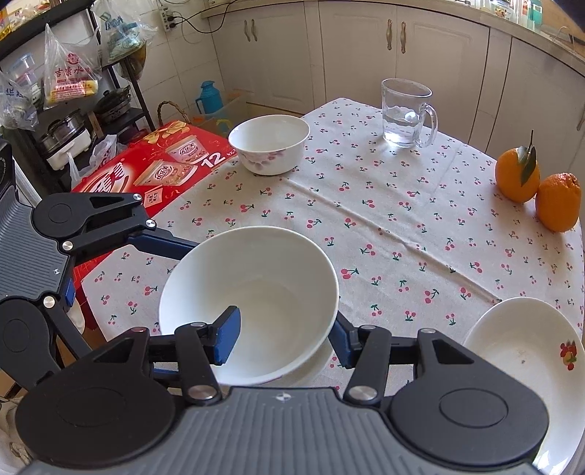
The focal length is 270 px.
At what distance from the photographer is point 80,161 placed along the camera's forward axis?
0.910 meters

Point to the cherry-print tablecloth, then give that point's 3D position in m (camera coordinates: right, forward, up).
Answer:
[384,234], at (0.111, 0.287, 0.018)

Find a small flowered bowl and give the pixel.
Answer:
(271, 146)

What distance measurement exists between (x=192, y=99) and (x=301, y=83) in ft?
2.488

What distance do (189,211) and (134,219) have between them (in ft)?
0.605

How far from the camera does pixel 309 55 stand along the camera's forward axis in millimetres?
1104

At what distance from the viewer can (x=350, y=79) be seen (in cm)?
107.0

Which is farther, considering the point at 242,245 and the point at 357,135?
the point at 357,135

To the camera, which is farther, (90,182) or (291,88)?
(291,88)

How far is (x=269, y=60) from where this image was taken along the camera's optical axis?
127.2 cm

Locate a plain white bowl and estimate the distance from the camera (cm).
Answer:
[256, 292], 17.6 cm

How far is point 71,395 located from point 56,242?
126mm

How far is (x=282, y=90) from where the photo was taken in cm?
139.4

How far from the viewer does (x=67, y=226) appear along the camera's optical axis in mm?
132

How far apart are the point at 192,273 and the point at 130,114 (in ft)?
4.519

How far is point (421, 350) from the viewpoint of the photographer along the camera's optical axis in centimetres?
7.7

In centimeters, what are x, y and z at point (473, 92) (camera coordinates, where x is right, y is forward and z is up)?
(72.6, 72.0, 60.8)

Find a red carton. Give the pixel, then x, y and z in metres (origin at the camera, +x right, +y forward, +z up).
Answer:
[146,172], at (-0.275, 0.481, 0.158)

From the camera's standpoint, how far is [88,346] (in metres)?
0.104

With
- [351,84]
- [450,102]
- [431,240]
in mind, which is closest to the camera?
[431,240]

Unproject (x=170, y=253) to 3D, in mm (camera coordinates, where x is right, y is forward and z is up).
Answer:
(-75, 170, -1)
